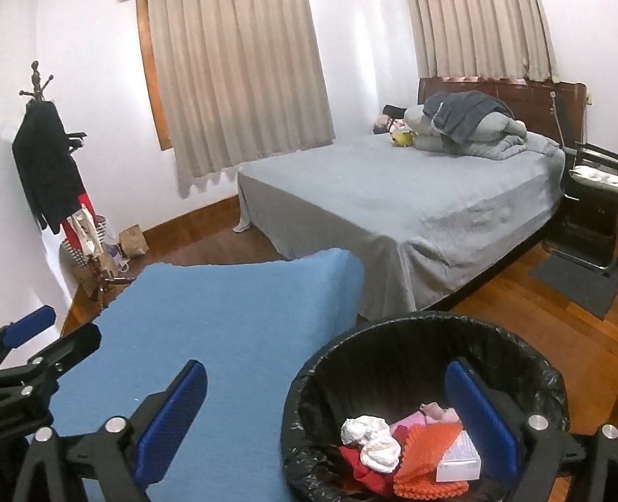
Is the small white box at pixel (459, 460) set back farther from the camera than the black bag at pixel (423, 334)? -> no
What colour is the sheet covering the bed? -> Grey
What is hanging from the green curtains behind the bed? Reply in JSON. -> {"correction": "The curtains are beige, not green, and nothing is seen hanging from them."}
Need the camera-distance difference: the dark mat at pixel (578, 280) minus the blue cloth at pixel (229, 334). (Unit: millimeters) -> Close to 543 mm.
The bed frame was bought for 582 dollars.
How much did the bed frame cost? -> The bed frame cost 582 dollars.
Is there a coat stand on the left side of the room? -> Yes, there is.
